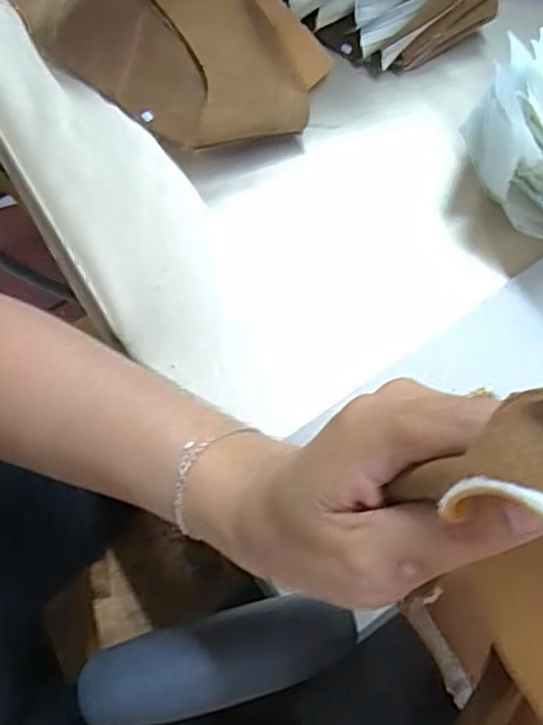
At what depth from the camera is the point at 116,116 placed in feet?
1.44

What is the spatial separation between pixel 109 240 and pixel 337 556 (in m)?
0.29

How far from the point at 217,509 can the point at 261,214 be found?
24.0 centimetres

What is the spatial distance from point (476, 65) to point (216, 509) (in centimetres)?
38.8

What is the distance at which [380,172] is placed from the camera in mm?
411

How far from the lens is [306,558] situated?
0.19m

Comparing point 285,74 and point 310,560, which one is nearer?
point 310,560

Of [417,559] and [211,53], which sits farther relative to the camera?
[211,53]

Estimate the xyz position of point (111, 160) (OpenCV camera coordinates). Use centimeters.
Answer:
(-10.9, -14.1, 42.7)

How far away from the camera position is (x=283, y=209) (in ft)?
1.36

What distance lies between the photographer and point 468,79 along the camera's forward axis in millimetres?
431

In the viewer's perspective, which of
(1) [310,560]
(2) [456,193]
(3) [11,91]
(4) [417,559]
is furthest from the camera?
(3) [11,91]

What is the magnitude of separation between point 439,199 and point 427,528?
300mm

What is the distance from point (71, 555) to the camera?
0.53m

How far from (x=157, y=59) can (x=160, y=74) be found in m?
0.01

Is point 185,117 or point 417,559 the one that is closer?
point 417,559

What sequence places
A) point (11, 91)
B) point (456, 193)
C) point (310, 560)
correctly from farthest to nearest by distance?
point (11, 91) → point (456, 193) → point (310, 560)

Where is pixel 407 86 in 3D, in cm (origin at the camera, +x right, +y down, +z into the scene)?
(10.2, -20.8, 43.2)

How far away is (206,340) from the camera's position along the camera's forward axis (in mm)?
405

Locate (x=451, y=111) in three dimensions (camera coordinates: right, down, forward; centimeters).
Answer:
(13.2, -18.5, 42.1)

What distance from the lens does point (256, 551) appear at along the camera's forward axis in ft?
0.70

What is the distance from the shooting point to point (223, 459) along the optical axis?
0.24 meters

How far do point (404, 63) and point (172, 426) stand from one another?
332 mm
